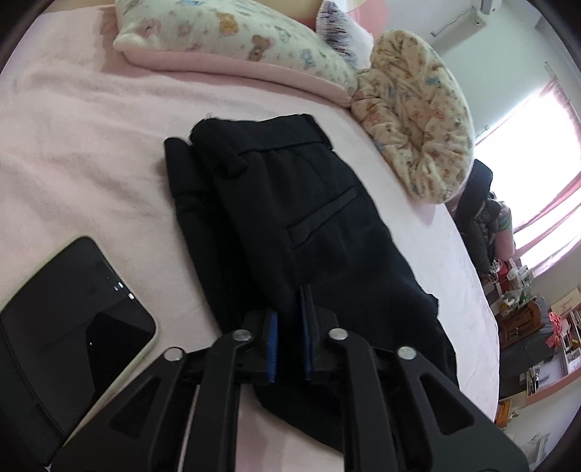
Operator: Judging by depth only, is the point at column 449, row 394 nearer to the viewer than the point at column 195, row 284?
Robot: yes
Operator: Using depth, how far is the point at column 190, row 285 from the point at column 449, row 394?
Robot: approximately 0.131 meters
Operator: how far is the point at column 473, row 306 from the point at column 329, row 50 in real life
Robot: approximately 0.939 meters
Operator: From the camera, how far is the point at column 314, row 284?
Robot: approximately 0.139 meters
Operator: How far is it from the point at column 462, row 109 over to the point at column 314, row 284?
Robot: approximately 0.618 meters
Operator: Need depth of the point at column 329, row 50 from the camera.
Robot: approximately 0.378 meters
Operator: how far away is the point at column 462, row 109 from the camera in this shot
Robot: approximately 0.380 meters
